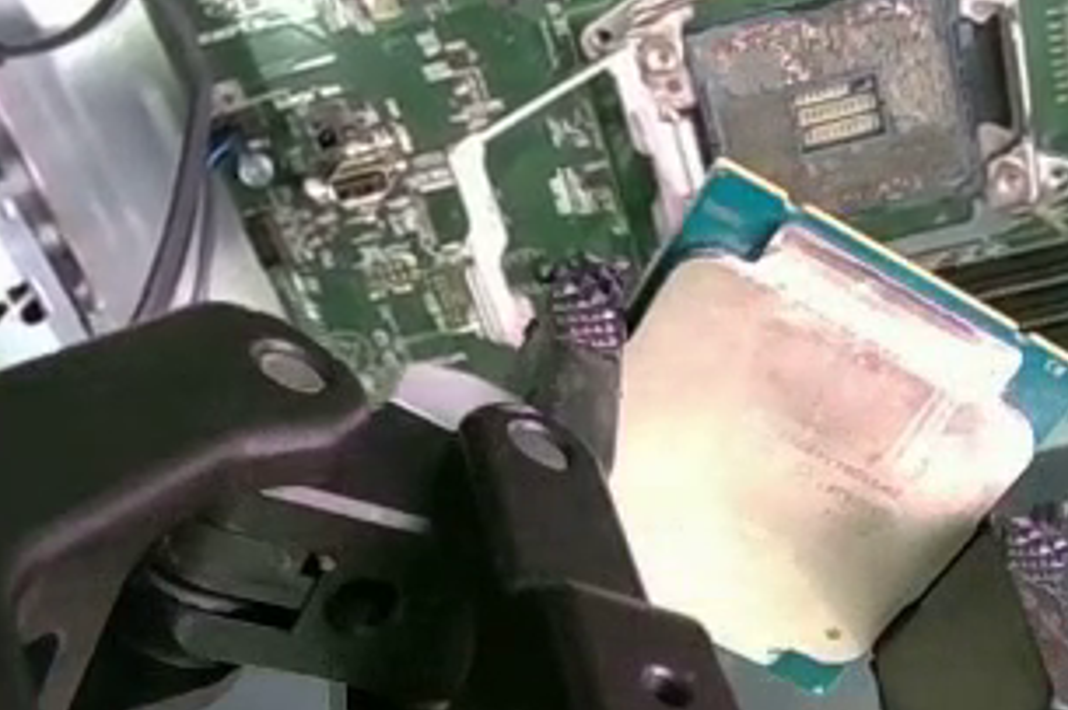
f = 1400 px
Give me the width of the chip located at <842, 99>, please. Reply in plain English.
58 millimetres or so.
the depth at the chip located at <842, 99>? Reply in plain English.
Roughly 310 millimetres.
